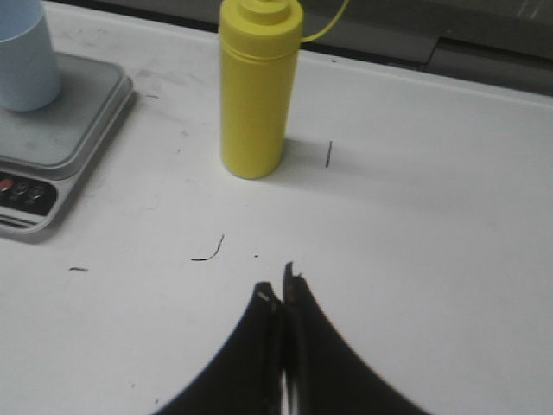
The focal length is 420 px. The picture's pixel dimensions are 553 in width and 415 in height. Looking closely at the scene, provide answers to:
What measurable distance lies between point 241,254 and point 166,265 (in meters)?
0.065

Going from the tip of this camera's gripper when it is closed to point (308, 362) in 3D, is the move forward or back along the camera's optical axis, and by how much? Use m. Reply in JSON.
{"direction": "back", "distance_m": 0.042}

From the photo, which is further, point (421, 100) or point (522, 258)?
point (421, 100)

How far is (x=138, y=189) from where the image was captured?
407 mm

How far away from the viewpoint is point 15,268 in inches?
13.81

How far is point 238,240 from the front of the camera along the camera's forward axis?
0.385m

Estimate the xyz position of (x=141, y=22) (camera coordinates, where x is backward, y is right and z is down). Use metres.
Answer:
(-0.552, -0.171, -0.226)

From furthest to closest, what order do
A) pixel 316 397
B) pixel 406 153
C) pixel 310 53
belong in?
pixel 310 53 > pixel 406 153 > pixel 316 397

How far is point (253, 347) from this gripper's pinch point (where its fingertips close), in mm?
38

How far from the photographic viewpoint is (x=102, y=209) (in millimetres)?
391

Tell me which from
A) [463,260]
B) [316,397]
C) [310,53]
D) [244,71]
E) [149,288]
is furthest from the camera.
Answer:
[310,53]

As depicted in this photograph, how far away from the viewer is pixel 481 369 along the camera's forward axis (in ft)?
1.098

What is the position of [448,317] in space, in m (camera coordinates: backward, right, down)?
(-0.358, 0.146, 0.100)

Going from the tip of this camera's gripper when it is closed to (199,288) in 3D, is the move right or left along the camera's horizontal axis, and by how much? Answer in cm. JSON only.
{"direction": "left", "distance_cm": 6.5}

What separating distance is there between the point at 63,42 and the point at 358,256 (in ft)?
1.411

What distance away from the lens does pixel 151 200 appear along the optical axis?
0.402 meters

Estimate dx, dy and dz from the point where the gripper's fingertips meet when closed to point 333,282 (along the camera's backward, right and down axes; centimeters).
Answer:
(-25.3, 4.9, 4.2)

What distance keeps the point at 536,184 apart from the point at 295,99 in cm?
27.6

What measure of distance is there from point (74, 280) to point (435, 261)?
1.023 feet

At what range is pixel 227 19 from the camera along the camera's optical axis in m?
0.296

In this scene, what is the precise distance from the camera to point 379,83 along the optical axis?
20.83 inches

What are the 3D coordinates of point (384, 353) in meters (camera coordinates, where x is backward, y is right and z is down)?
(-0.336, 0.086, 0.122)

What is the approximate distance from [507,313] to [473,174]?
15.5cm

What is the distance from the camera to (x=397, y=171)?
1.479 ft

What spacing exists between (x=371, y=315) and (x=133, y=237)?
21.6 centimetres

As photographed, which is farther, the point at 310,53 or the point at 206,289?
the point at 310,53
